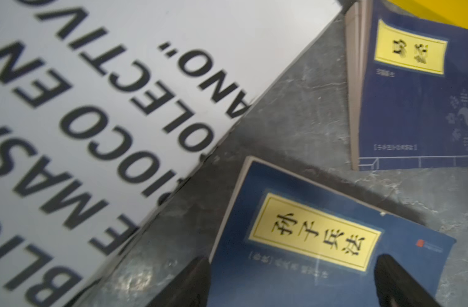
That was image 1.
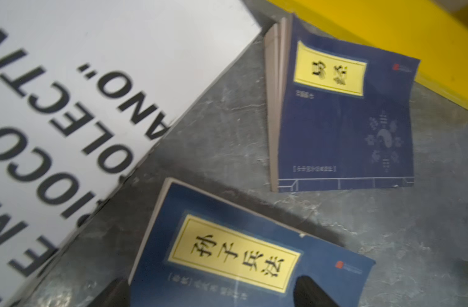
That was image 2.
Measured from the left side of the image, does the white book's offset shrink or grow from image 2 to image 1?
grow

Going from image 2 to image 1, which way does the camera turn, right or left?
left

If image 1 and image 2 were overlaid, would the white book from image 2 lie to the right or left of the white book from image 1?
left

